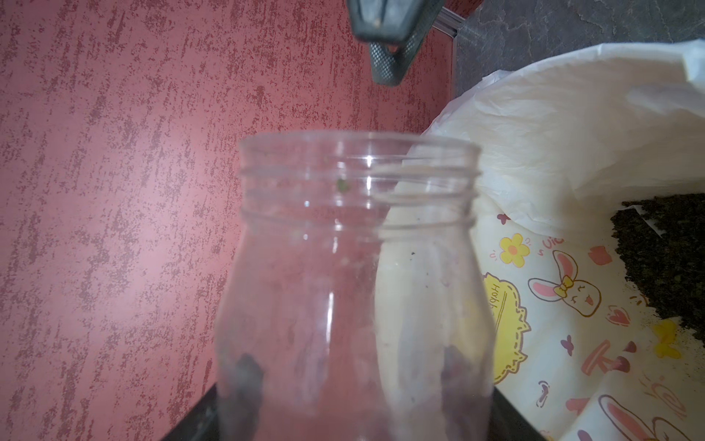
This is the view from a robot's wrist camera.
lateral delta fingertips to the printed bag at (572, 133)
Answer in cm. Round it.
16 centimeters to the right to line up with the printed bag at (572, 133).
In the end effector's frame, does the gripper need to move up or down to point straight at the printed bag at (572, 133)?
For pointing at the printed bag at (572, 133), the required vertical shift in the tool frame is up.
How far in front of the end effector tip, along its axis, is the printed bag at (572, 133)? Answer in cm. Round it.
13 centimeters along the approach axis.
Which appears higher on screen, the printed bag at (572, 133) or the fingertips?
In the shot, the printed bag at (572, 133) appears higher than the fingertips.
